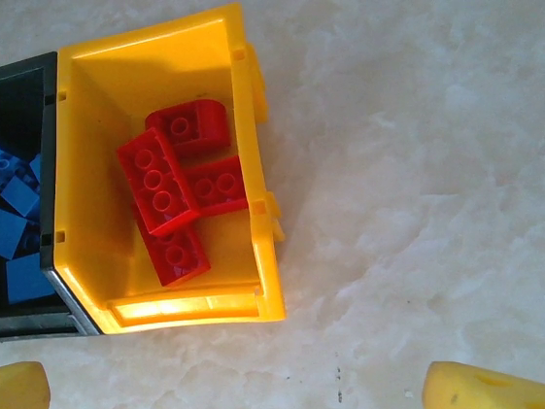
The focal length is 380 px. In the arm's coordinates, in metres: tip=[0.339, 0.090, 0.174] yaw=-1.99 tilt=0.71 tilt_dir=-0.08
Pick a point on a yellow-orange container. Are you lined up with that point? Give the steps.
Yellow-orange container: at (186, 307)
Spot straight below the gripper: (303, 342)
Error right in the image ≈ -0.064 m
Error up in the image ≈ 0.022 m
Image right, in the arm's axes = (cos(yaw), sin(yaw)) = (cos(-1.99), sin(-1.99)) = (-0.407, -0.913)
Image up, in the arm's axes = (-sin(yaw), cos(yaw)) = (0.913, -0.407)
Move = error right · image right + error up · image up = -0.064 · (-0.407, -0.913) + 0.022 · (0.913, -0.407) = (0.046, 0.049) m
Target = tip + move = (0.339, 0.090) + (0.046, 0.049) = (0.385, 0.139) m
Length of the move = √(0.046² + 0.049²) = 0.067 m
Lined up (within 0.02 m)? 0.067 ≥ 0.02, so no
